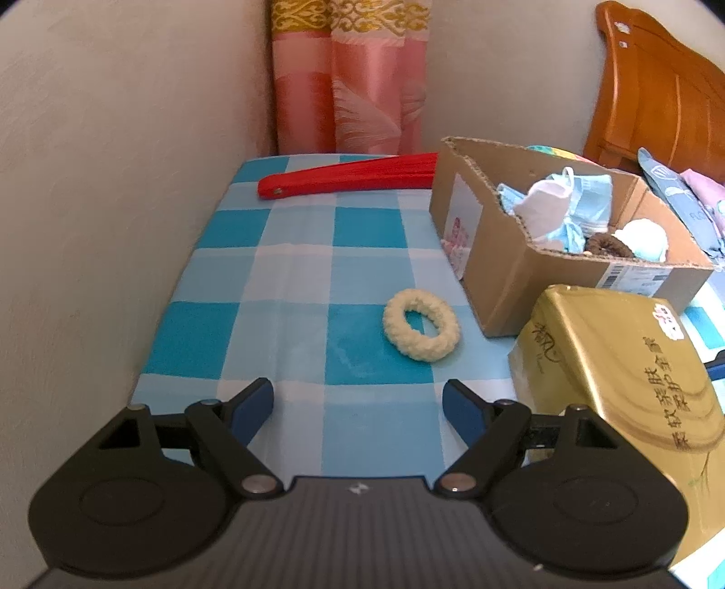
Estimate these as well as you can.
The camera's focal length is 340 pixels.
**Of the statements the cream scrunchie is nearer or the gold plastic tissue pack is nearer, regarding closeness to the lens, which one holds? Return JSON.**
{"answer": "the gold plastic tissue pack is nearer"}

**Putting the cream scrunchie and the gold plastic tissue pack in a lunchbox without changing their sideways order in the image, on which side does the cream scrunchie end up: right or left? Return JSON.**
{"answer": "left"}

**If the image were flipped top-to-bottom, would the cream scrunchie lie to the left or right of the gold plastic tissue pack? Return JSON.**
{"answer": "left"}

